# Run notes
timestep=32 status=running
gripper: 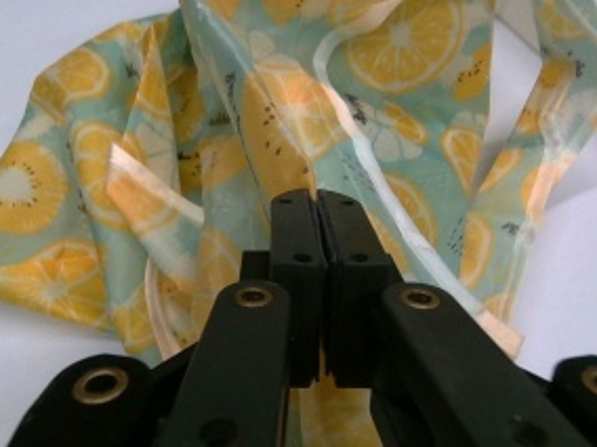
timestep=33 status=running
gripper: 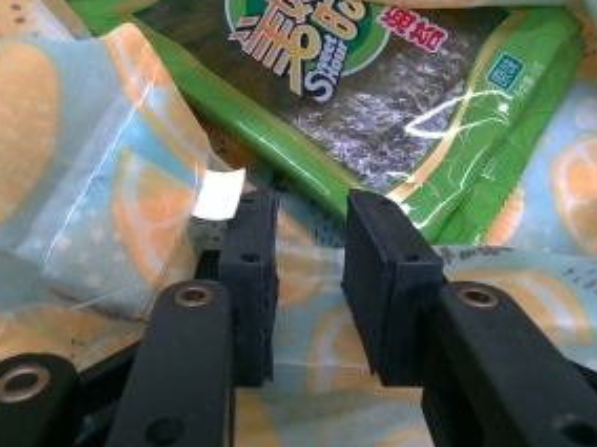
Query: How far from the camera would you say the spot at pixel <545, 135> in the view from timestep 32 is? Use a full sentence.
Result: The range from the camera to the spot at pixel <545, 135> in the view from timestep 32 is 21.7 centimeters.
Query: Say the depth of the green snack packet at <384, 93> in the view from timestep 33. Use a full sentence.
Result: Relative to the camera, the green snack packet at <384, 93> in the view from timestep 33 sits at a depth of 13.2 centimeters.
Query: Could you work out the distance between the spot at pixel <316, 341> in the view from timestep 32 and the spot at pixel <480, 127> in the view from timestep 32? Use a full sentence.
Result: Measured in 3D, the distance from the spot at pixel <316, 341> in the view from timestep 32 to the spot at pixel <480, 127> in the view from timestep 32 is 18.6 centimeters.
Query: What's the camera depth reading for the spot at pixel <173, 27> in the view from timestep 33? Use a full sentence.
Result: The spot at pixel <173, 27> in the view from timestep 33 has a depth from the camera of 12.8 centimeters.
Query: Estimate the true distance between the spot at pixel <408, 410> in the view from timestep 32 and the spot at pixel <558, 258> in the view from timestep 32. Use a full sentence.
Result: The spot at pixel <408, 410> in the view from timestep 32 and the spot at pixel <558, 258> in the view from timestep 32 are 18.9 centimeters apart.
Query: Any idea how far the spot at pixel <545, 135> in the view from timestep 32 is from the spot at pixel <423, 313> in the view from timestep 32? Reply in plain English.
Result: Straight-line distance, the spot at pixel <545, 135> in the view from timestep 32 to the spot at pixel <423, 313> in the view from timestep 32: 18.3 centimeters.
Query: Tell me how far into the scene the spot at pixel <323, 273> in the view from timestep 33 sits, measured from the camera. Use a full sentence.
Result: The estimated depth of the spot at pixel <323, 273> in the view from timestep 33 from the camera is 11.1 centimeters.
